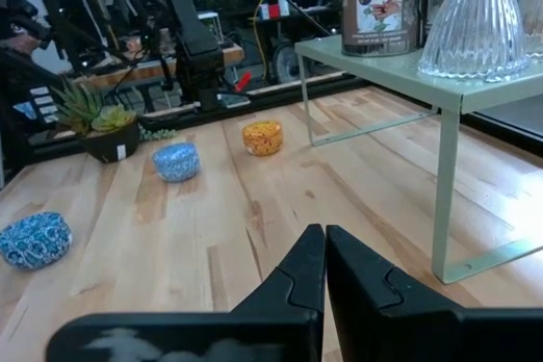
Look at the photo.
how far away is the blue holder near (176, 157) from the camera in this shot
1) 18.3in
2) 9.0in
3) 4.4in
1) 18.3in
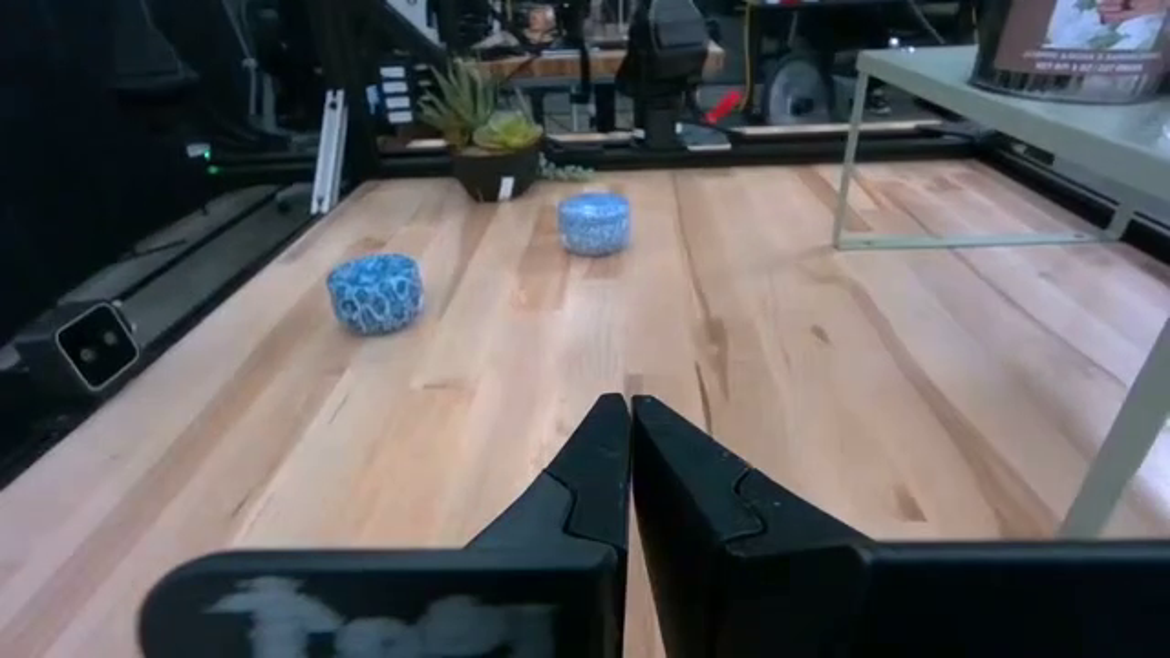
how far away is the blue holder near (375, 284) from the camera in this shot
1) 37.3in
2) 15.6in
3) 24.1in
2) 15.6in
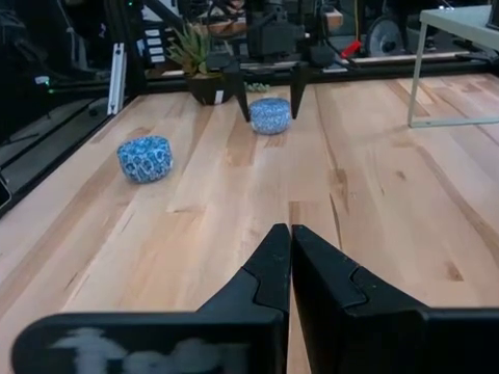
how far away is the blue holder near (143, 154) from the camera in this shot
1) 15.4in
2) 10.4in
1) 15.4in
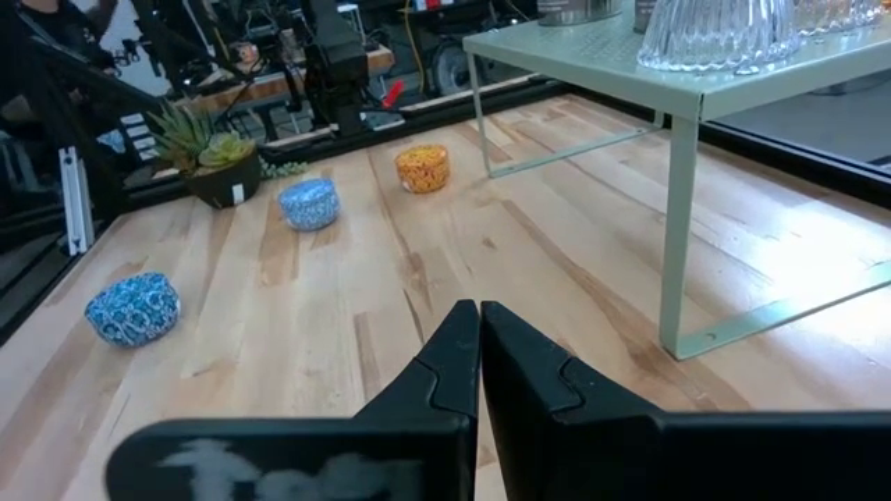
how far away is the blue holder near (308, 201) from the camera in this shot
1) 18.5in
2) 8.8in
1) 18.5in
